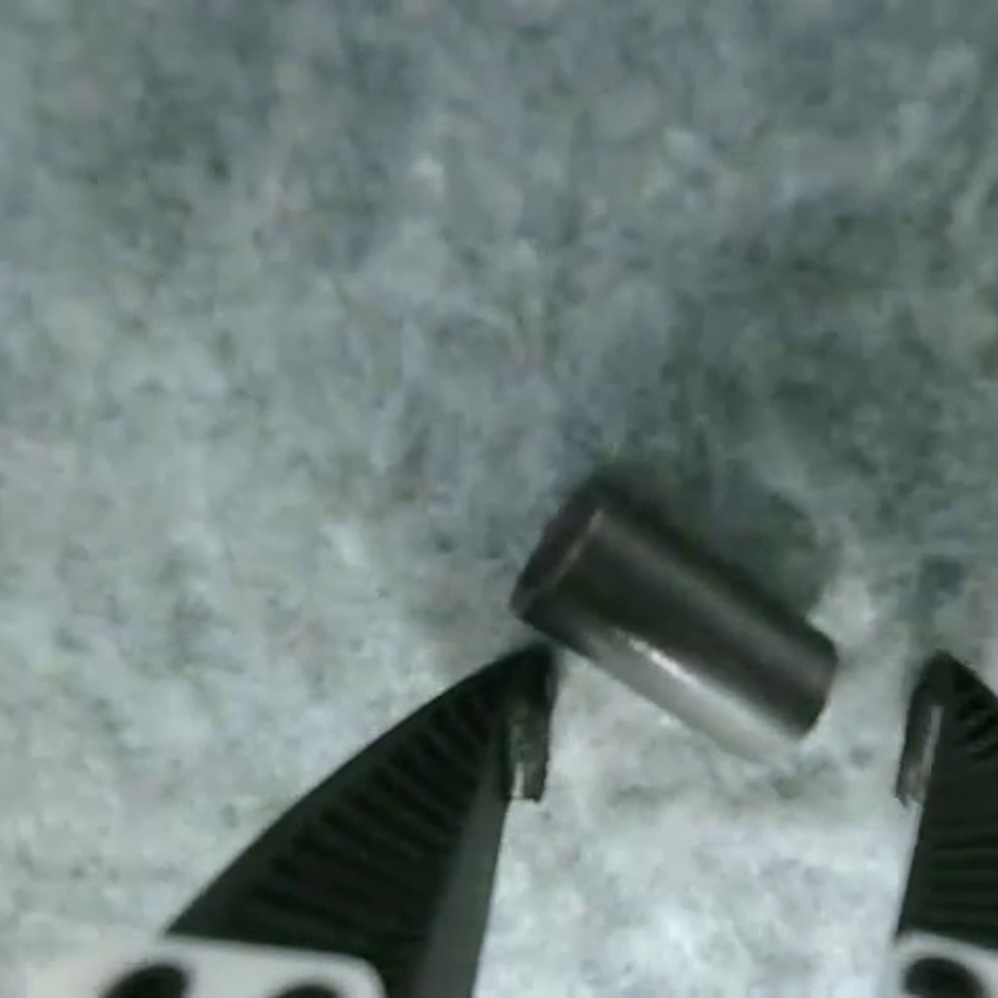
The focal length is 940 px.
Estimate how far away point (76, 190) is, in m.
0.09
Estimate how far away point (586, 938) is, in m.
0.13
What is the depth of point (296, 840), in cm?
8.6
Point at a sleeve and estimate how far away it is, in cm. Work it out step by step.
Position in the image: (680, 617)
Edges: (546, 528), (821, 711)
Apparent size = sqrt((821 - 546)^2 + (711 - 528)^2) = 330 px
True size: about 3.8 cm
Depth = focal length * true size / apparent size = 940 * 3.8 / 330 = 10.8 cm
